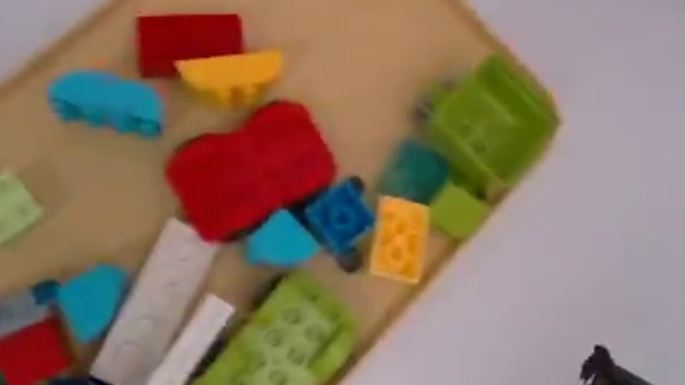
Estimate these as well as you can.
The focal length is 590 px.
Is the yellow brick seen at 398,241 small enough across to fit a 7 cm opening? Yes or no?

yes

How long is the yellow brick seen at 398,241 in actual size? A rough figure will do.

~5 cm

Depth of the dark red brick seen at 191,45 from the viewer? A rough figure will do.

~35 cm

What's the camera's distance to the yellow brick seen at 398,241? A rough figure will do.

~36 cm

